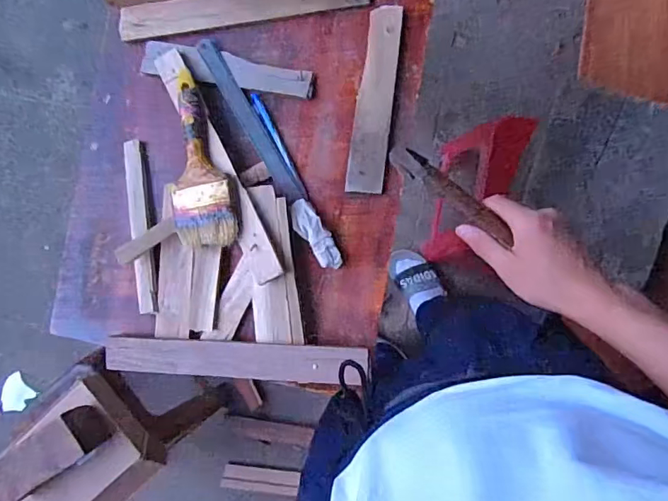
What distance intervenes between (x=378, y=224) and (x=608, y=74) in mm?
1038

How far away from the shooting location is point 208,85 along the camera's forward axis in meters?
0.57

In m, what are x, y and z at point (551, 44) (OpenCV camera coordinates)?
(0.642, -0.612, 1.492)

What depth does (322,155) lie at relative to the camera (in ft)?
1.89

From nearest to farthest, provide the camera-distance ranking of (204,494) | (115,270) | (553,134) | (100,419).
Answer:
1. (115,270)
2. (553,134)
3. (100,419)
4. (204,494)

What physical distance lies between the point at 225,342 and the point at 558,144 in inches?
26.82

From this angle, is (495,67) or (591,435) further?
(495,67)

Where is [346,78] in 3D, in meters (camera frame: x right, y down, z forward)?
(0.014, -0.202, 0.579)

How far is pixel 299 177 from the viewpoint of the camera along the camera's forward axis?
57.5cm

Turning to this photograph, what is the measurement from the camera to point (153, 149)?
600 millimetres

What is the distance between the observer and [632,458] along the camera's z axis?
0.30 meters

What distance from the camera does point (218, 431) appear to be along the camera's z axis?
1478 mm

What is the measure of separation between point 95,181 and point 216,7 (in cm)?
26.0

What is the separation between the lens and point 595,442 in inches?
12.02

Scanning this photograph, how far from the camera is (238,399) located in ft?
4.89

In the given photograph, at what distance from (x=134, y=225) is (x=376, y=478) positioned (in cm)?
40.5

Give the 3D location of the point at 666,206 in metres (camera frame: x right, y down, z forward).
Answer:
(0.561, -0.074, 0.862)

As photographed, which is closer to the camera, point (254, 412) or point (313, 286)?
point (313, 286)

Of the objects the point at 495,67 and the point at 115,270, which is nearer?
the point at 115,270

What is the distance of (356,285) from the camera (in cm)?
57.3

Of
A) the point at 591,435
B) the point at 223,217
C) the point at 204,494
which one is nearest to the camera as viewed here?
the point at 591,435

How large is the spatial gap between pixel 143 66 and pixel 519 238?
0.48m

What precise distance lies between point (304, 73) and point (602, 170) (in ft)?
1.94
